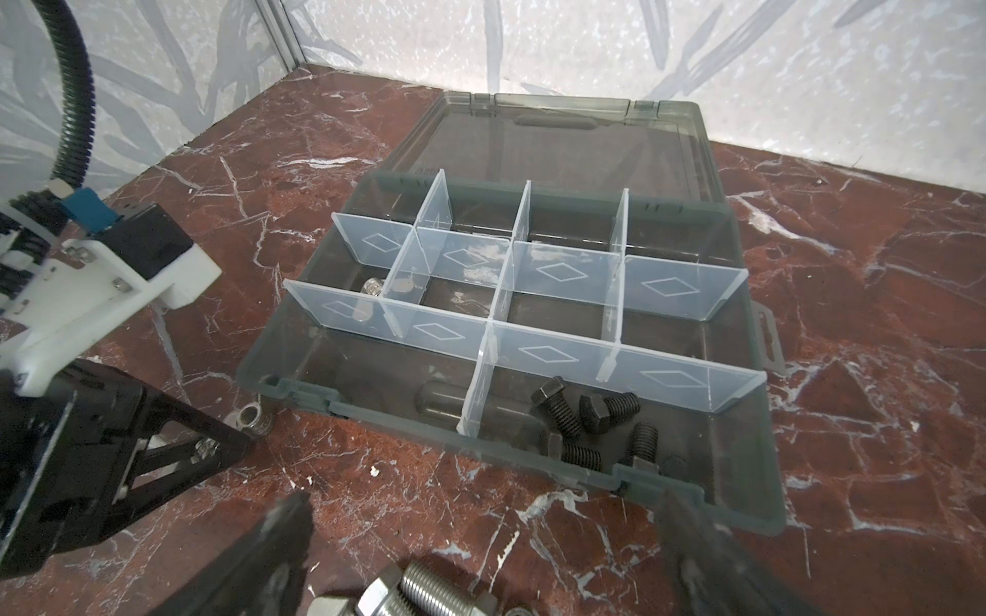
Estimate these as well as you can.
> Which of the black screw at (x=549, y=399) or the silver bolt at (x=433, y=593) survives longer if the picture is cropped upward from its bottom?
the black screw
> If this picture were rotated 90 degrees clockwise, which of the black screw at (x=549, y=399) or the silver bolt at (x=433, y=593) would be further left?
the silver bolt
